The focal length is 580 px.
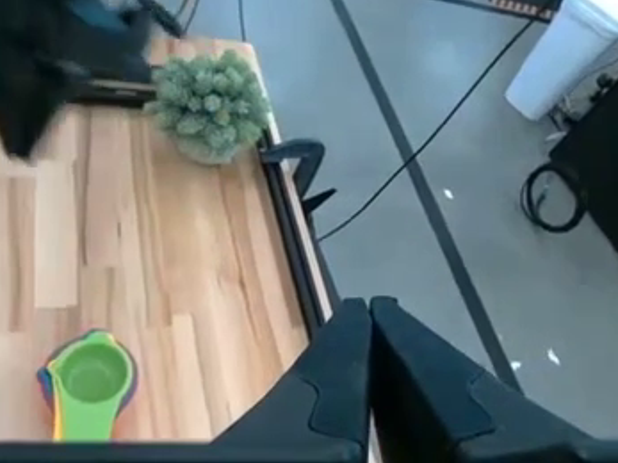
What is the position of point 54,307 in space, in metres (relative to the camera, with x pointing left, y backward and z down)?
(0.265, -0.603, 0.079)

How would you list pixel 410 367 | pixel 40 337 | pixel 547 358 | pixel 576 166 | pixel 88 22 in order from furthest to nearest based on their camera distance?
pixel 576 166
pixel 547 358
pixel 40 337
pixel 88 22
pixel 410 367

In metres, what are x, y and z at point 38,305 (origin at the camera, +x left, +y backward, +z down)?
(0.280, -0.599, 0.076)

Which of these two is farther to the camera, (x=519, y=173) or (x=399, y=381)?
(x=519, y=173)

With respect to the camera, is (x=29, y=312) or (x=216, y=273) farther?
(x=216, y=273)

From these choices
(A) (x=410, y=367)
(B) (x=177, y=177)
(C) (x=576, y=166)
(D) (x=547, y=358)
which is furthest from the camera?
(C) (x=576, y=166)

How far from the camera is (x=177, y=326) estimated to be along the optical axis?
639 mm

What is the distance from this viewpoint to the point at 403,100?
9.005ft

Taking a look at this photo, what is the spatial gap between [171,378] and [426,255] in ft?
5.405

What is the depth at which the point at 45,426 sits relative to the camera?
1.750 ft

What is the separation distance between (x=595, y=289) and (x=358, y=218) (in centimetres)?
106.2

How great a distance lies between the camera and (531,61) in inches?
116.20

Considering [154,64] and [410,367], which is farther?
[154,64]

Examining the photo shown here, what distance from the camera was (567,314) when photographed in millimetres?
2206

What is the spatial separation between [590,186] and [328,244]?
4.557 feet

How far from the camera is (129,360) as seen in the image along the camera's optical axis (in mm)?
531

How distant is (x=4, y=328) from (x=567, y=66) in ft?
9.470

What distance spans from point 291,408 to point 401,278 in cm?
199.2

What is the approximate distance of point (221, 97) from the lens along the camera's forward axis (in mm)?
706

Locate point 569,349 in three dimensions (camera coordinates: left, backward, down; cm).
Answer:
(-95.1, -208.8, 43.3)

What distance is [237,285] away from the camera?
69.8 cm

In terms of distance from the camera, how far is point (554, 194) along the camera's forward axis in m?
2.656

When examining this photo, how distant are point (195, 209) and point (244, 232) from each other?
0.070 meters
